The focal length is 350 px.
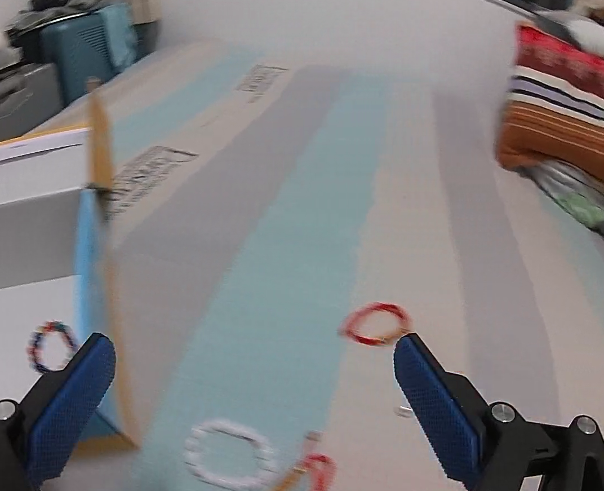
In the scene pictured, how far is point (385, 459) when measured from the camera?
264 millimetres

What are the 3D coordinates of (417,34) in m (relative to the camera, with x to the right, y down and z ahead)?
(0.412, -0.705, 0.973)

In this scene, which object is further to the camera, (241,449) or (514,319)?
(514,319)

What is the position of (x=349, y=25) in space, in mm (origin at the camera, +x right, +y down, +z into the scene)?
(182, -745, 1007)

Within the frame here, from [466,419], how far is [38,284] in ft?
1.455

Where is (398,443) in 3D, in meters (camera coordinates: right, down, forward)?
(0.094, 0.181, 0.275)

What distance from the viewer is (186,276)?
1.276ft

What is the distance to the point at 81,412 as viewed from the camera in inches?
2.91

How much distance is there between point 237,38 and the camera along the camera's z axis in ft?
3.627

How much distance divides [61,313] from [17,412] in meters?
0.331

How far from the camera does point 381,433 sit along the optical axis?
0.282 meters

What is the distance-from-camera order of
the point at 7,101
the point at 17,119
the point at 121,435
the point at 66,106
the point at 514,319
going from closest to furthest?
the point at 121,435 < the point at 514,319 < the point at 7,101 < the point at 17,119 < the point at 66,106

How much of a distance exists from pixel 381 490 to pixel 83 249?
0.326m

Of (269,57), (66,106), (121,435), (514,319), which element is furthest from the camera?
(269,57)

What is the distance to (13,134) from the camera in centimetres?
67.0

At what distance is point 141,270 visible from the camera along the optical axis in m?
0.384

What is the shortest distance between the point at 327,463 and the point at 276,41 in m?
1.245

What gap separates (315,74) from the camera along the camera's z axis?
1.024m

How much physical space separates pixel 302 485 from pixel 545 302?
0.440m

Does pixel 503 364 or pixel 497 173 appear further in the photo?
pixel 497 173

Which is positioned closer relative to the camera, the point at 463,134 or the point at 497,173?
the point at 497,173

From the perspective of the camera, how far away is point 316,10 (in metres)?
0.995

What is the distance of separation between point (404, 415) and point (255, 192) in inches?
15.44
